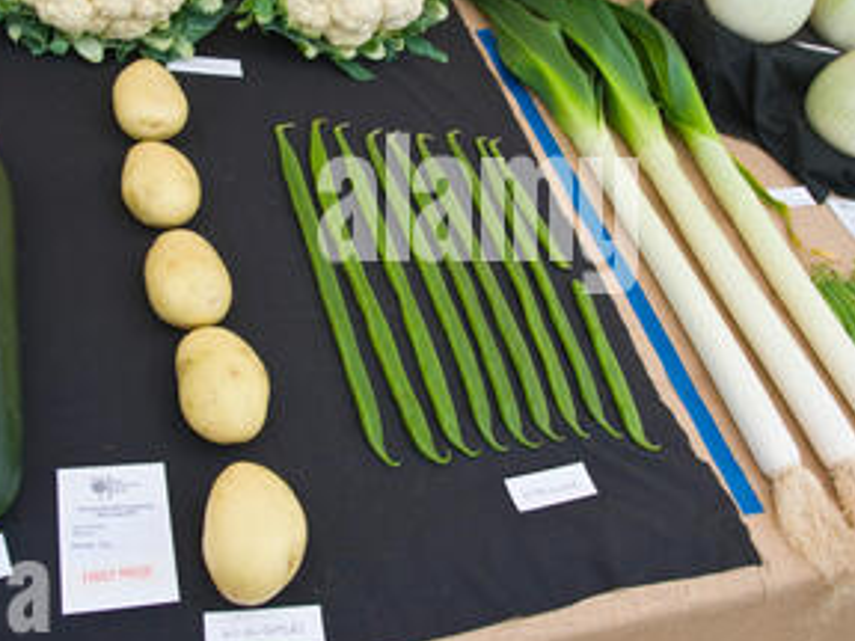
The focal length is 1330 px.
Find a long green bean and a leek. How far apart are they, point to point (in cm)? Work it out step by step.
Long green bean: at (333, 301), depth ≈ 128.5 cm
Leek: at (660, 250), depth ≈ 150.8 cm
Offset in the image plane ≈ 34.9 cm
Depth offset = 150.8 - 128.5 = 22.3 cm
Distance = √(offset in the image plane² + depth offset²) = √(34.9² + 22.3²) = 41.4 cm
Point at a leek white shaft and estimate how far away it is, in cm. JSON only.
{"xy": [696, 313], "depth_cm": 145.4}
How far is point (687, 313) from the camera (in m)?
1.462
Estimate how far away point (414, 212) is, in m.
1.415
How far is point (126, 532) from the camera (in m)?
1.071
